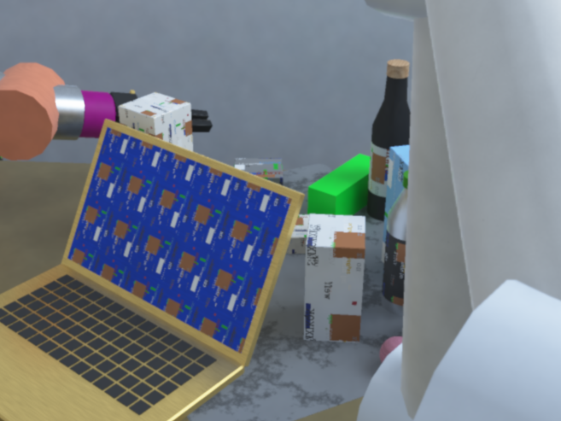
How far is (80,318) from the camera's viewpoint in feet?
3.077

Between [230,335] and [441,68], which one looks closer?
[441,68]

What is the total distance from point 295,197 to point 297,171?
46.8cm

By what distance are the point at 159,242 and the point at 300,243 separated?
213mm

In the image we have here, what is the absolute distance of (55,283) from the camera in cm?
100.3

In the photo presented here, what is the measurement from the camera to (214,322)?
0.894m

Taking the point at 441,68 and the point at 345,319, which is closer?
the point at 441,68

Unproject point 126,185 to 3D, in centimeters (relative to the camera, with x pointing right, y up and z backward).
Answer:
(-19.0, 3.1, -99.2)

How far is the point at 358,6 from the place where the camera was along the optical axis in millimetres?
1471

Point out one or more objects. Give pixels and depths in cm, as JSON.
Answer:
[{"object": "box", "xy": [334, 277], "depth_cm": 87.9}, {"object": "bottle", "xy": [388, 134], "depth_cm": 110.4}, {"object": "block", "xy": [341, 189], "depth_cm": 114.3}, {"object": "laptop", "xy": [130, 295], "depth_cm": 97.2}]

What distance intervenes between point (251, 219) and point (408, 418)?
343mm

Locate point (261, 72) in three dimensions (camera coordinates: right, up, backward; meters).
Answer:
(-0.036, 0.267, -1.544)

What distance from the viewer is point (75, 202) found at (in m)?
1.216

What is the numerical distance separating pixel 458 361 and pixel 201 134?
1416mm

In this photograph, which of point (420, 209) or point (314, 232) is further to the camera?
point (314, 232)

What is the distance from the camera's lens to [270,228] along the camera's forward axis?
865mm

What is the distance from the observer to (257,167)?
4.134 feet

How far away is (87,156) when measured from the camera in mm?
1657
